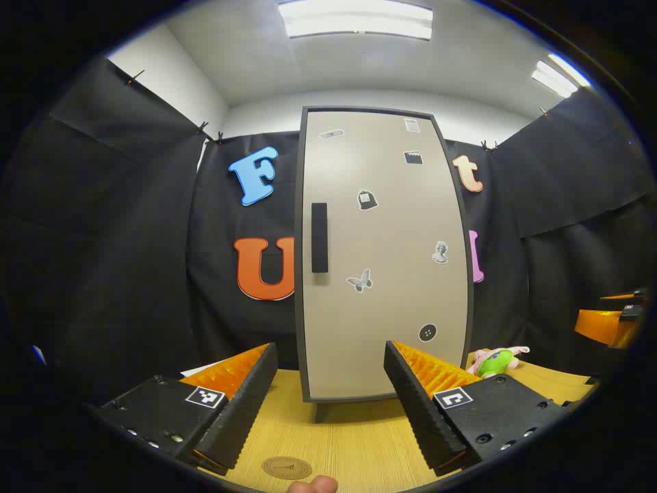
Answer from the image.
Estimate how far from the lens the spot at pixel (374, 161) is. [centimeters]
46.7 cm
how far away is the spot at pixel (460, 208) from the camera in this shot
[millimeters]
445 mm
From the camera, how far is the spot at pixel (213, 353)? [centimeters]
79.5 cm
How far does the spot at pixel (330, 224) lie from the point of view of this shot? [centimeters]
43.7 cm
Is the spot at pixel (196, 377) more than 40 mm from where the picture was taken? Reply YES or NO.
YES
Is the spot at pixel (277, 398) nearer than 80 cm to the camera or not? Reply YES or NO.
YES
